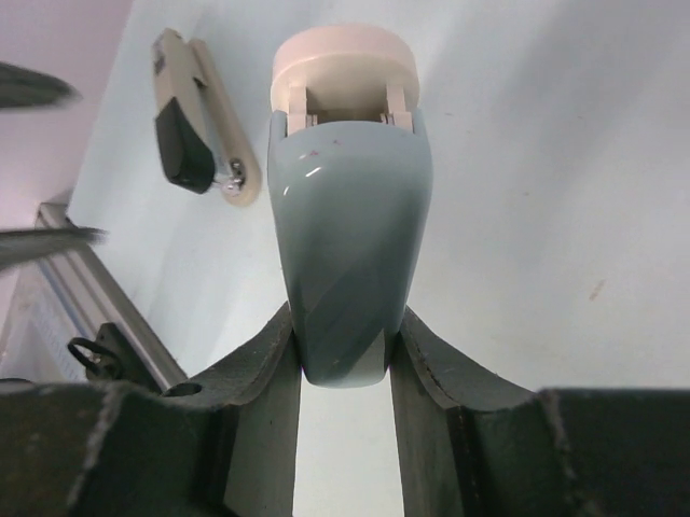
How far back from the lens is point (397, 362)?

Depth: 0.119 m.

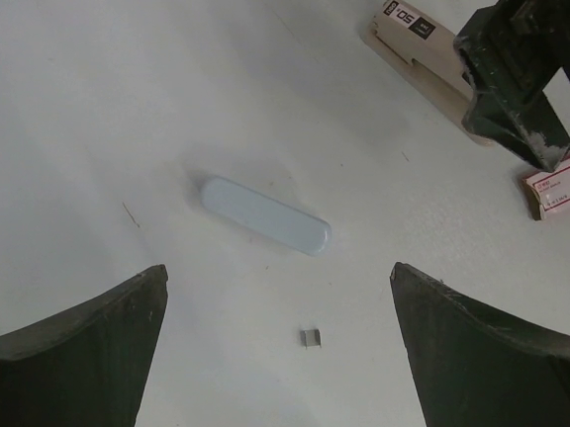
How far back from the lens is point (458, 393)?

Depth: 0.092 m.

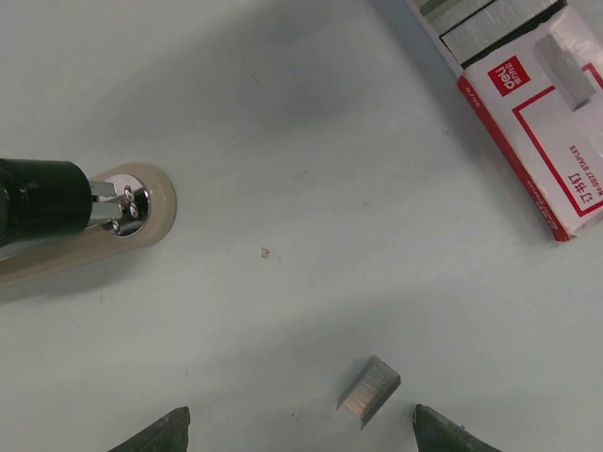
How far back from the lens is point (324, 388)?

Depth: 0.184 m.

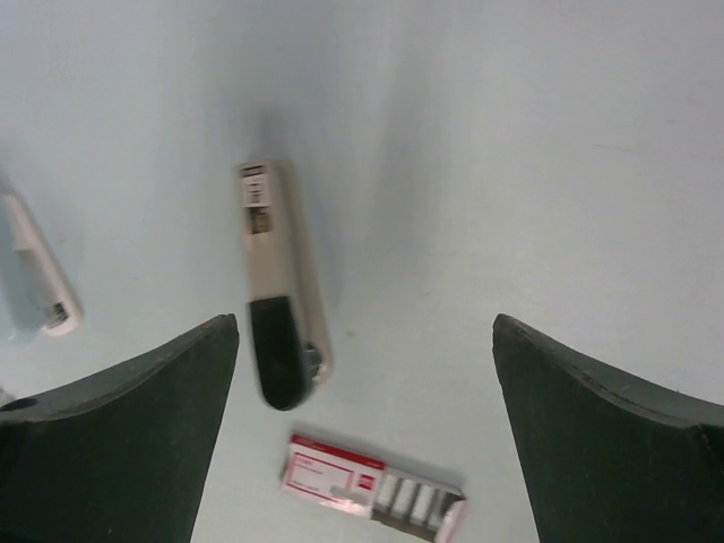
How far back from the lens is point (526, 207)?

Depth: 0.268 m.

